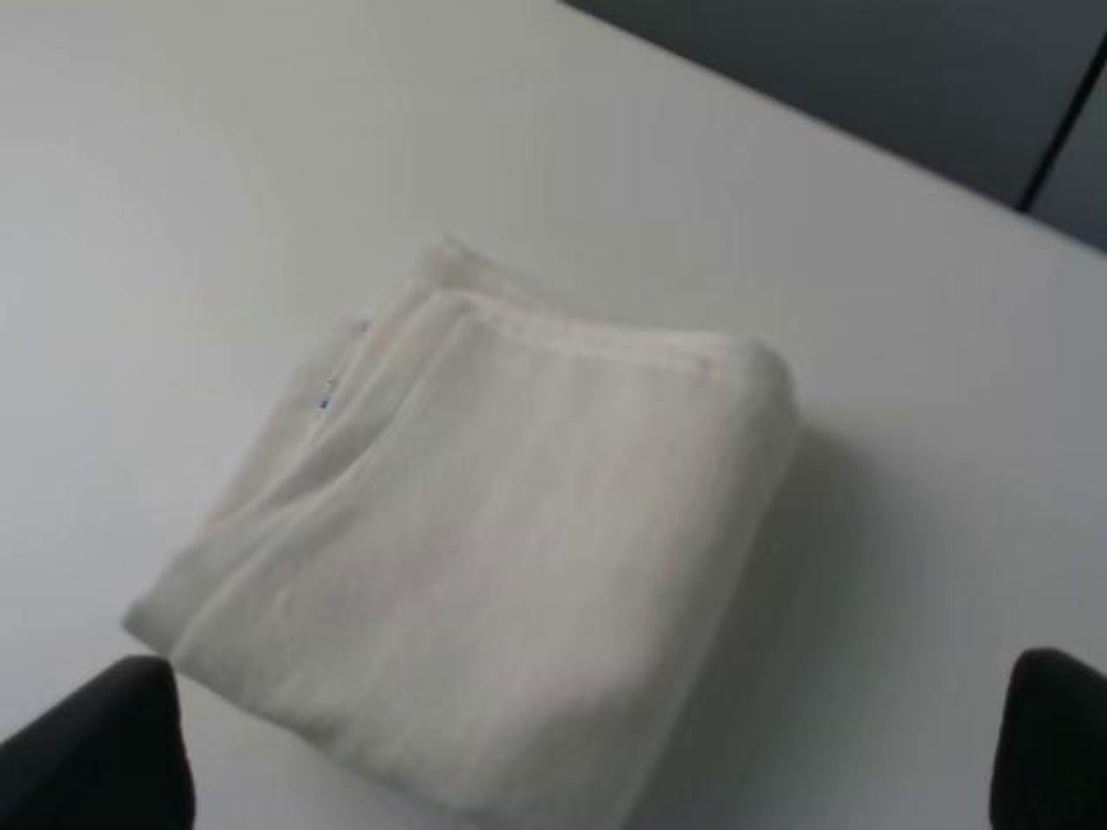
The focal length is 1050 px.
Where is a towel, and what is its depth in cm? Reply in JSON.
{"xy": [504, 590], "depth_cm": 34.5}
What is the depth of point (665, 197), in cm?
43.2
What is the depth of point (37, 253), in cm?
47.0
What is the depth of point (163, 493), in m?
0.424
